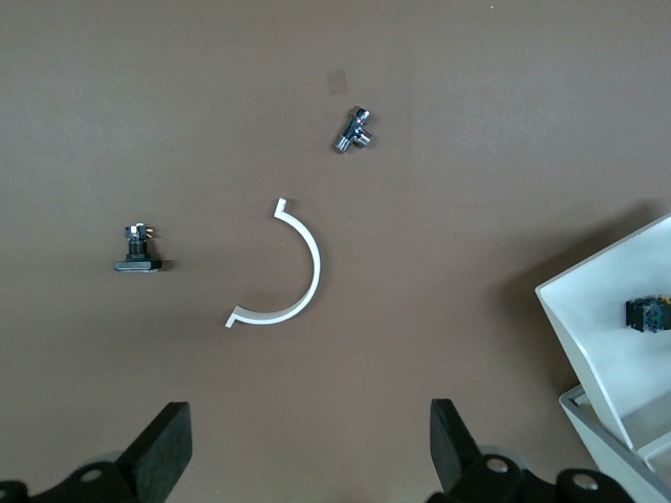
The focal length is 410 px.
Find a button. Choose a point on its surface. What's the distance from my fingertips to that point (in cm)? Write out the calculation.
Where the fingertips would meet: at (313, 409), depth ≈ 16.4 cm
Button: at (647, 312), depth ≈ 51.0 cm
Forward = object depth - fingertip depth = 51.0 - 16.4 = 34.6 cm
Right of the fingertips ≈ 40.1 cm
Down from the fingertips ≈ 1.0 cm
Distance = √(forward² + right² + down²) = √(34.6² + 40.1² + 1.0²) = 53.0 cm
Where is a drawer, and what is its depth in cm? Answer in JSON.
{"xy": [602, 315], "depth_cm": 54.7}
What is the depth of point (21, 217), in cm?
54.6
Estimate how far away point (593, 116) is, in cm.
53.8
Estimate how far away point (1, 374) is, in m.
0.59
